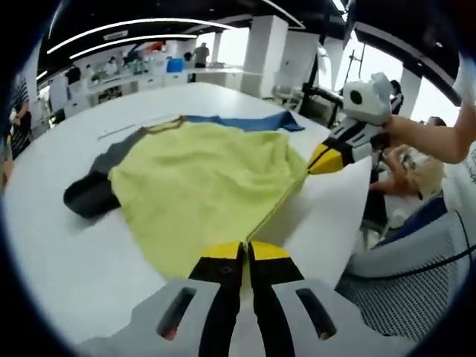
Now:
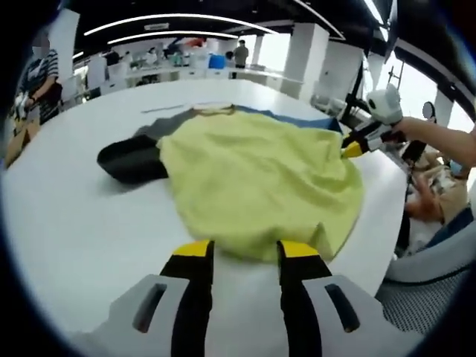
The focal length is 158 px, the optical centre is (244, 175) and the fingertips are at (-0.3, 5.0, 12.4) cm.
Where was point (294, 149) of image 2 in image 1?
[238, 157]
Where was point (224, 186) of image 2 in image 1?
[170, 208]
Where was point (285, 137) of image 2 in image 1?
[228, 146]
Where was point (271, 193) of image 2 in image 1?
[214, 208]
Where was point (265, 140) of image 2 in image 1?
[207, 153]
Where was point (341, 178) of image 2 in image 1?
[285, 179]
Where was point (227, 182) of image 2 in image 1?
[173, 204]
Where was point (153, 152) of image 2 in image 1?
[106, 185]
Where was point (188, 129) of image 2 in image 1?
[136, 154]
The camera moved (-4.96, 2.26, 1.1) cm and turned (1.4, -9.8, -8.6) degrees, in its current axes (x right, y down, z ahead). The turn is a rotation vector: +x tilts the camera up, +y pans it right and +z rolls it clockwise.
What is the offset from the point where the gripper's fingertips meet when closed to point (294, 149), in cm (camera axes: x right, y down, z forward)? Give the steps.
Match in image 1: (238, 157)
Lens distortion: too large to triangulate
Depth by eye: about 26.5 cm
Right of the camera: about 8.8 cm
Down from the camera: about -4.5 cm
Offset = (right, down, depth) - fingertips = (8.8, -4.5, 26.5) - (-0.3, 5.0, 12.4) = (9.1, -9.5, 14.1) cm
If I closed now, would that point be between the fingertips? no
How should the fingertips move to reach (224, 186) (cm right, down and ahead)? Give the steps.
Match in image 1: (170, 208)
Lens distortion: too large to triangulate
Depth by eye: about 17.3 cm
Right of the camera = (x - centre x) * depth / focal length = (224 - 244) * 17.3 / 158 = -2.2 cm
Down from the camera = (y - centre y) * depth / focal length = (186 - 175) * 17.3 / 158 = 1.2 cm
Offset = (right, down, depth) - fingertips = (-2.2, 1.2, 17.3) - (-0.3, 5.0, 12.4) = (-1.9, -3.8, 4.9) cm
If I closed now, would that point be between the fingertips? no
